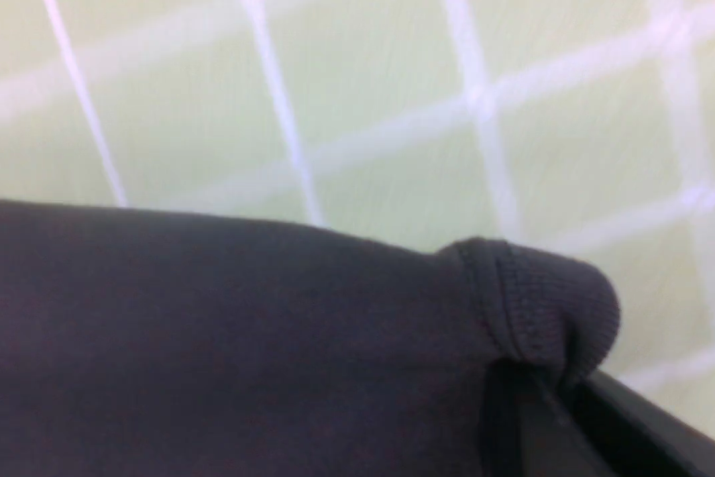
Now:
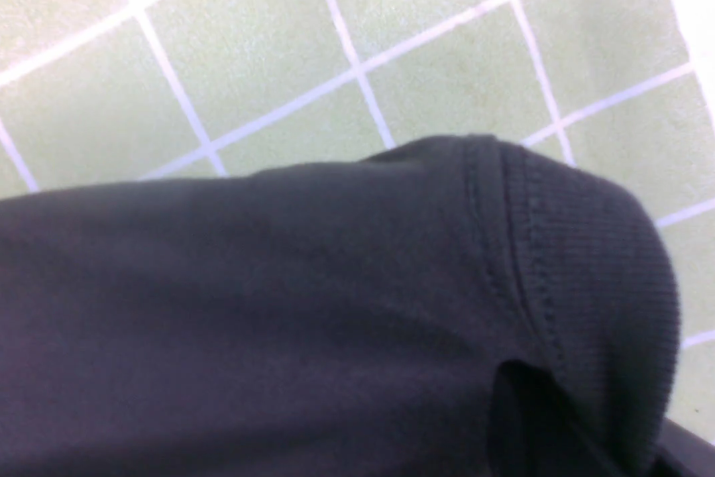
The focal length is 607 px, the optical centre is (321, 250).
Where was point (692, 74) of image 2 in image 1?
out of view
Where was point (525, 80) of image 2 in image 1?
out of view
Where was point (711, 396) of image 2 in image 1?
out of view
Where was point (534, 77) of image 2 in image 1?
out of view
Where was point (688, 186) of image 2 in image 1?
out of view
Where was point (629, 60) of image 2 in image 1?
out of view
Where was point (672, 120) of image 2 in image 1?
out of view
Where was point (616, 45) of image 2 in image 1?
out of view
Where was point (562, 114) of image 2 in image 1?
out of view
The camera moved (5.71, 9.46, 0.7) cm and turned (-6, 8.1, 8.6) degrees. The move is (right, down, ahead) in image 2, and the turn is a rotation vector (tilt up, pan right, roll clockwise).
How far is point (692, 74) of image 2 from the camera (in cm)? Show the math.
Same point in image 1: out of view, so can't triangulate
Depth ≈ 18.3 cm
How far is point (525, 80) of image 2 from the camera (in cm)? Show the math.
Same point in image 1: out of view, so can't triangulate
Depth ≈ 17.6 cm
